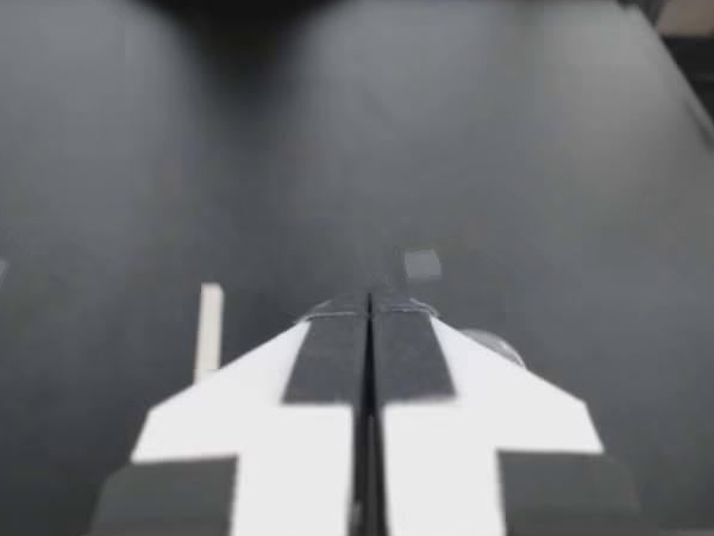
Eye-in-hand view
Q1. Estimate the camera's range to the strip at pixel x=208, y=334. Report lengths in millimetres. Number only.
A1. 351

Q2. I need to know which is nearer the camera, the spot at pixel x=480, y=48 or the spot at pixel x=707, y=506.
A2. spot at pixel x=707, y=506

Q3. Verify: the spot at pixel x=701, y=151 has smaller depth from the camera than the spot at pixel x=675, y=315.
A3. no

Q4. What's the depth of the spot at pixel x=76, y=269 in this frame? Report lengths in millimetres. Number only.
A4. 372

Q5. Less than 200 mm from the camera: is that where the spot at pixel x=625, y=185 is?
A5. no

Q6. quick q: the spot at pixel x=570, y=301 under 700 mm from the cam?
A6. yes

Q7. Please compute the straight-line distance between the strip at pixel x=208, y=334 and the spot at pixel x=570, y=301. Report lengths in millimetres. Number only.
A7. 177

